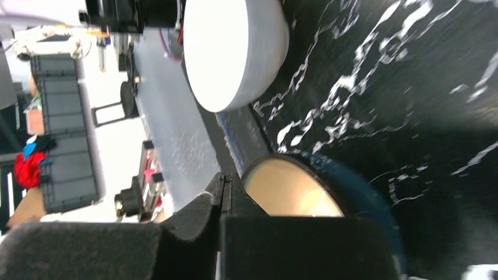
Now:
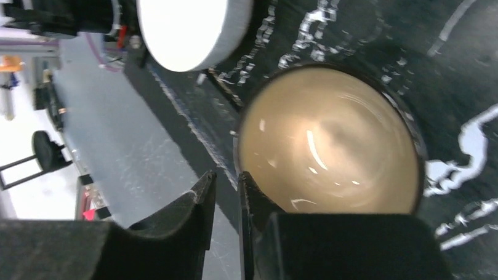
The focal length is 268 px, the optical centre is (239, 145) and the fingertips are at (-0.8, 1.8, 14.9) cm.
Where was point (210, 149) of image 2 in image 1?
[238, 167]
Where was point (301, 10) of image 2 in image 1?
[335, 71]
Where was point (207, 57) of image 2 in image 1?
[234, 98]
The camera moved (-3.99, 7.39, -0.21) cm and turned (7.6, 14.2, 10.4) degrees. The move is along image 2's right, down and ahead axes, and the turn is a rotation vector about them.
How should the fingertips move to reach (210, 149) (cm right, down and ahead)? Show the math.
Match in image 1: (238, 167)
Lens distortion: small
Without the rotation = (238, 167) rotated by (-7.6, -14.2, -10.4) degrees = (177, 211)
Shift in y = 211 − 149 = 62 px
Pixels from centre = 211 − 145 = 66 px
Depth = (focal length × move down − pixels from centre × move ahead) ÷ shift = (268 × 7.39 − 66 × (-0.21)) ÷ 62 = (1980.52 − (-13.86)) ÷ 62 = 1994.38 ÷ 62 = 32.2 cm
Right of the camera = (x − centre x) × depth ÷ focal length = (210 − 239) × 32.2 ÷ 268 = -3.5 cm
Down from the camera = (y − centre y) × depth ÷ focal length = (149 − 145) × 32.2 ÷ 268 = 0.5 cm
From the fingertips = (right, down, depth) − fingertips = (-3.5, 0.5, 32.2) − (-0.8, 1.8, 14.9) = (-2.7, -1.3, 17.3) cm
Between the fingers? no
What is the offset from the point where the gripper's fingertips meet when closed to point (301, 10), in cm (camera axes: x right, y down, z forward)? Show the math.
Match in image 1: (335, 71)
Lens distortion: small
Without the rotation = (335, 71) rotated by (-7.6, -14.2, -10.4) degrees = (253, 102)
Shift in y = 102 − 10 = 92 px
Pixels from centre = 102 − 145 = -43 px
Depth = (focal length × move down − pixels from centre × move ahead) ÷ shift = (268 × 7.39 − (-43) × (-0.21)) ÷ 92 = (1980.52 − 9.03) ÷ 92 = 1971.49 ÷ 92 = 21.4 cm
Right of the camera ≈ 5.1 cm
Down from the camera ≈ -10.9 cm
From the fingertips = (right, down, depth) − fingertips = (5.1, -10.9, 21.4) − (-0.8, 1.8, 14.9) = (5.9, -12.7, 6.5) cm
Between the fingers? no
